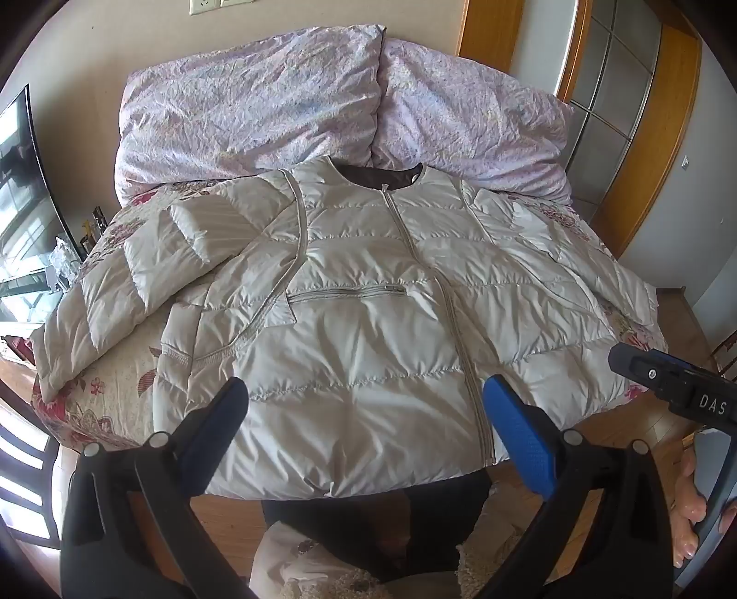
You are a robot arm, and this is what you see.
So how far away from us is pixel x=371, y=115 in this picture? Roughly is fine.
roughly 0.51 meters
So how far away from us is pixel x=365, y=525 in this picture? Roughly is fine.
roughly 0.37 meters
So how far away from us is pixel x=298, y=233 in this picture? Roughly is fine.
roughly 0.37 meters
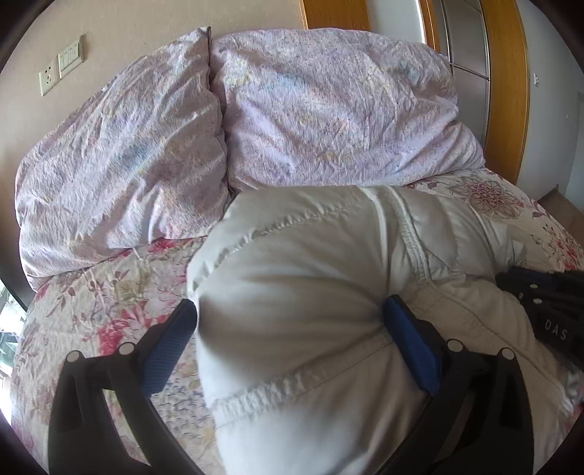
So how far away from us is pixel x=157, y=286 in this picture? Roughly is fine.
roughly 0.24 meters
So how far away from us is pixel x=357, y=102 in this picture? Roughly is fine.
roughly 0.29 meters
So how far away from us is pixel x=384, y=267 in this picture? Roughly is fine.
roughly 0.11 meters
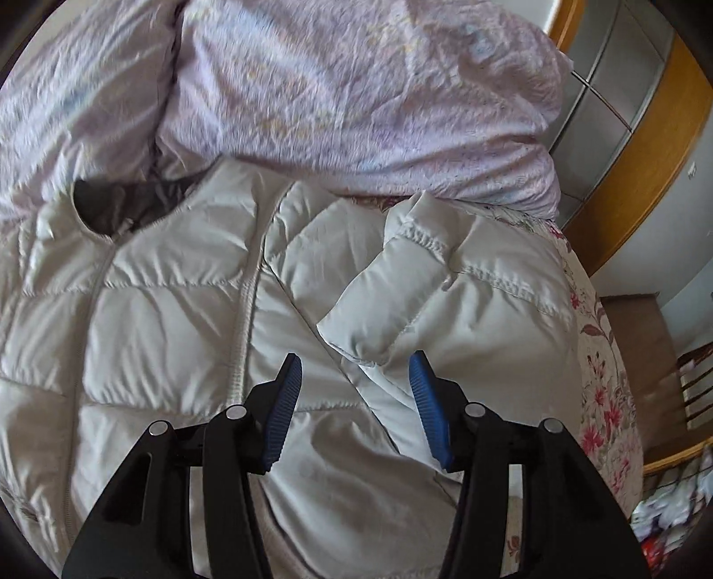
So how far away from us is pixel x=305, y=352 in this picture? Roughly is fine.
roughly 0.16 meters
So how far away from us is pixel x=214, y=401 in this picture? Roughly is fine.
roughly 0.13 meters
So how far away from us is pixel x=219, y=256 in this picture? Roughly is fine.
roughly 0.19 meters
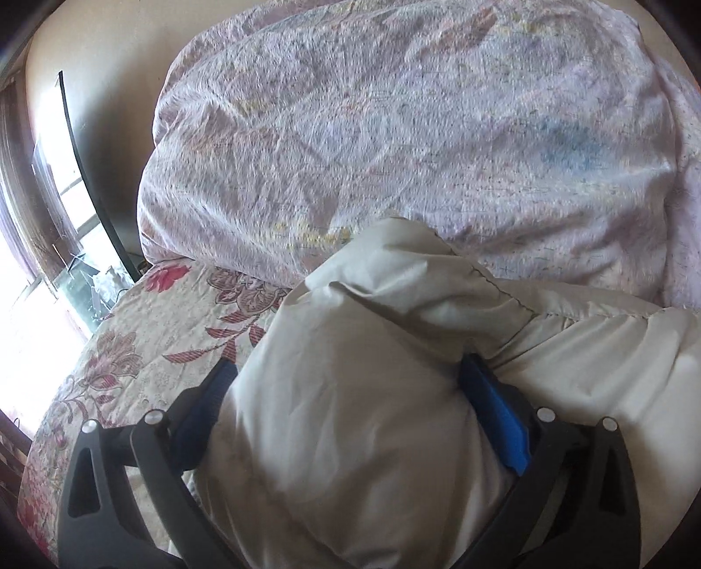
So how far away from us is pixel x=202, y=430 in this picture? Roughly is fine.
roughly 0.08 meters
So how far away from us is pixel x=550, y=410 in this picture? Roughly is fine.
roughly 0.06 meters
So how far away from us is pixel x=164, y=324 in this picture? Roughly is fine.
roughly 0.22 meters
